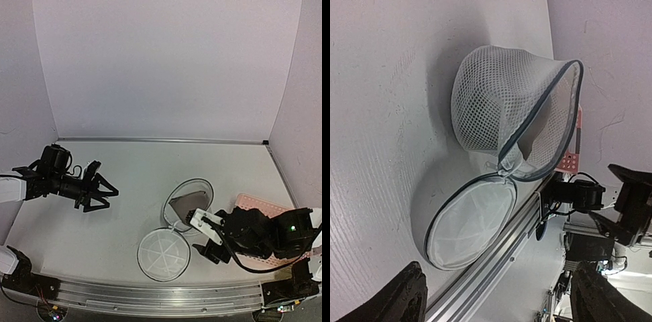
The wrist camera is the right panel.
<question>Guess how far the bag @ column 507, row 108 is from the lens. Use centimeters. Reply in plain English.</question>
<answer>I'd say 22.9cm.</answer>
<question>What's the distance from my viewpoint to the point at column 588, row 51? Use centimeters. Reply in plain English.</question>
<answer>Somewhere near 63.5cm.</answer>
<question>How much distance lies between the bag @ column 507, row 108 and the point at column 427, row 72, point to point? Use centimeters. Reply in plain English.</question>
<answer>It comes to 10.8cm.</answer>
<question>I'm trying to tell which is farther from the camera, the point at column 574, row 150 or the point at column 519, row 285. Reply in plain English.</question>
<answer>It would be the point at column 574, row 150.</answer>
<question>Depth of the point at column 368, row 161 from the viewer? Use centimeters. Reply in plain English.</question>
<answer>Maybe 19.9cm.</answer>
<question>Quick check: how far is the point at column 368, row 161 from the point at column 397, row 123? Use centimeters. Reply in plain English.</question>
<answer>Close to 5.1cm.</answer>
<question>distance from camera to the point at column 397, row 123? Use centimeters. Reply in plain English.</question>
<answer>Roughly 22.4cm from the viewpoint.</answer>
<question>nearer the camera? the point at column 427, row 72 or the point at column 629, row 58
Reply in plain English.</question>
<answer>The closer one is the point at column 427, row 72.</answer>
